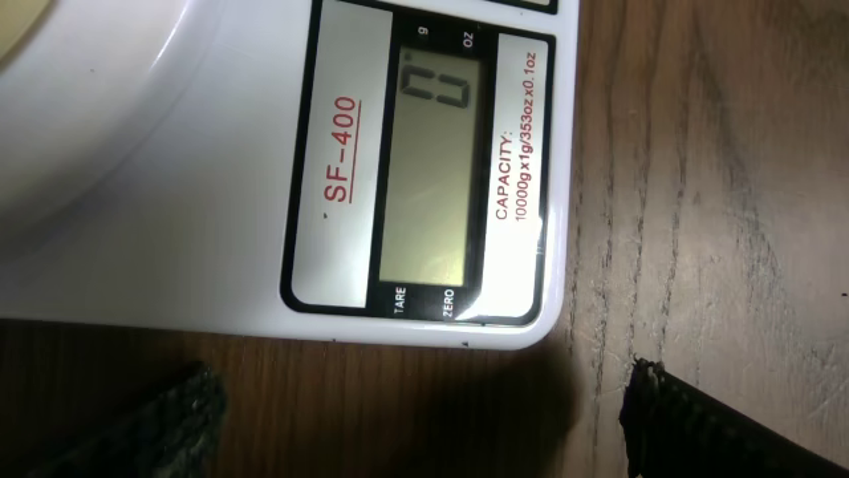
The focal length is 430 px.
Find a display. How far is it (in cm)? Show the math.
Pixel: (434, 152)
Edges: (422, 283), (443, 55)
Apparent size = sqrt((443 - 422)**2 + (283 - 55)**2) = 229 px
True size ~ 5.2 cm
Distance from the camera = focal length * true size / apparent size = 430 * 5.2 / 229 = 9.8 cm
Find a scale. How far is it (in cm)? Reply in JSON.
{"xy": [284, 167], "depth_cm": 8.9}
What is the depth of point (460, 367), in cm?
11.1
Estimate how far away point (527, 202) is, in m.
0.099
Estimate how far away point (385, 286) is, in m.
0.092
